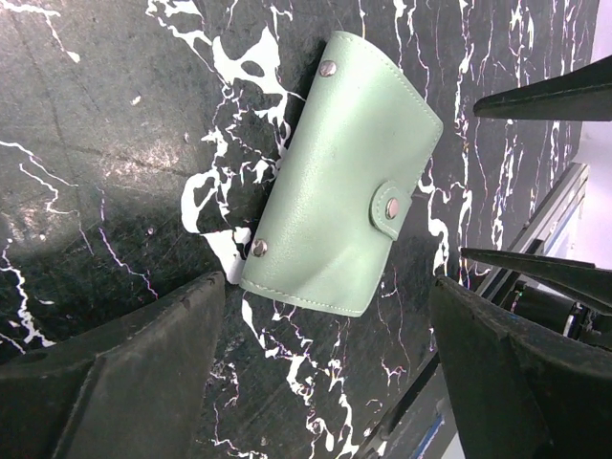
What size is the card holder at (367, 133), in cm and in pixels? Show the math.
True size ≈ 10.3 cm
Edge pixels: (300, 306), (393, 64)
Apparent size = √((393 − 300)² + (306 − 64)²) = 259 px
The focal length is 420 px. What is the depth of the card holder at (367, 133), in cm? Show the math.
Distance from the camera = focal length × true size / apparent size = 420 × 10.3 / 259 = 16.7 cm
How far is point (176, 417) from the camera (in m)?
0.105
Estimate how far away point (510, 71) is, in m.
0.315
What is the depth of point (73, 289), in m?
0.115
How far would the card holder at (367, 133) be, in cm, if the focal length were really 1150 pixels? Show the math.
Distance from the camera = focal length × true size / apparent size = 1150 × 10.3 / 259 = 45.7 cm
